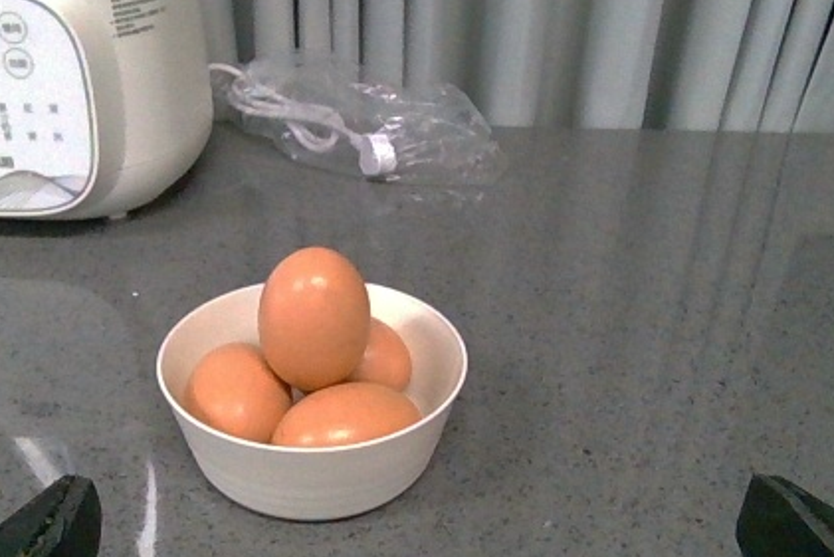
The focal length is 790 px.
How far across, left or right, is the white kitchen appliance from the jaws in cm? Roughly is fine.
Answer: left: 18 cm
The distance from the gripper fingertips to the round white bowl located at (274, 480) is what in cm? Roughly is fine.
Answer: around 18 cm
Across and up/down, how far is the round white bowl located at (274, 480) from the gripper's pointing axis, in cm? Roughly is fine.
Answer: left: 3 cm / down: 11 cm
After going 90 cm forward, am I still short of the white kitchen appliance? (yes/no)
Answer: no
